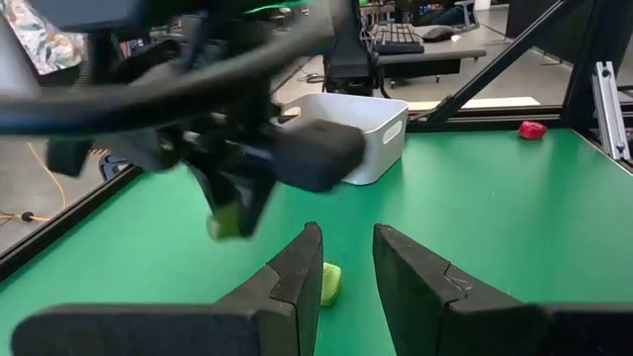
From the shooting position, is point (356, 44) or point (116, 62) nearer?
point (116, 62)

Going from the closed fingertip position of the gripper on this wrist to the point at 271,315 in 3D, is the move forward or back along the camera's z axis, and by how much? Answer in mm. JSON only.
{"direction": "back", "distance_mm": 67}

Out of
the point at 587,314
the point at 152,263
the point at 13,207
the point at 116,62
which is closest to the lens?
the point at 587,314

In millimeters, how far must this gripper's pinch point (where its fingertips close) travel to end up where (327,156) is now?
67

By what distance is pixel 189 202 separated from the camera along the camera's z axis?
45.8 centimetres

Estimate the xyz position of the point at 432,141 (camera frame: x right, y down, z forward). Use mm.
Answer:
(191, -66, 539)

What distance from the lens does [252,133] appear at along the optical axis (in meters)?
0.19

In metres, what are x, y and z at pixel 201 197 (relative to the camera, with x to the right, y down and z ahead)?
(-0.171, 0.024, 0.465)

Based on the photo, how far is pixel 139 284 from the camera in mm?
328

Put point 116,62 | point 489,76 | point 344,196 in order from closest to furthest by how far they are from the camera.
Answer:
point 116,62 → point 344,196 → point 489,76

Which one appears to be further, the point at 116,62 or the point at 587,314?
the point at 116,62

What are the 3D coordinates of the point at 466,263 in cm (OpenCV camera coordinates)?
(14.1, 7.9, 30.6)

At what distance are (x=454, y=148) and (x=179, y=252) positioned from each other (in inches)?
16.74

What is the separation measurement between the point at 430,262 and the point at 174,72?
0.513ft

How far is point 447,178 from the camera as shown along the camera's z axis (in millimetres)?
440

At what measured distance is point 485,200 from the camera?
1.280ft

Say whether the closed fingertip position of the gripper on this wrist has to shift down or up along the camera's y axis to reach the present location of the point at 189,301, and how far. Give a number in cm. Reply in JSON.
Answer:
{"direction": "down", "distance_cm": 9.4}

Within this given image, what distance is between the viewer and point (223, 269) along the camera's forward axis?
334mm

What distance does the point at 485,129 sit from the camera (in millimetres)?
555

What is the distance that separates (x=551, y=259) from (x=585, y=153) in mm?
258

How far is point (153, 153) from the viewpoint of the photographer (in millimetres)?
156

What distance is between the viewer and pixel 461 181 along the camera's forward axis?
429 millimetres

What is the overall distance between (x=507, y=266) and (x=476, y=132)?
1.041ft

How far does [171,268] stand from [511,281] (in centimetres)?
33.7

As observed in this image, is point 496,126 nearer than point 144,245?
No

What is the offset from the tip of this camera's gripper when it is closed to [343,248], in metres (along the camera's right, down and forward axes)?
(0.016, 0.053, 0.232)

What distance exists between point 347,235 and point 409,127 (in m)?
0.30
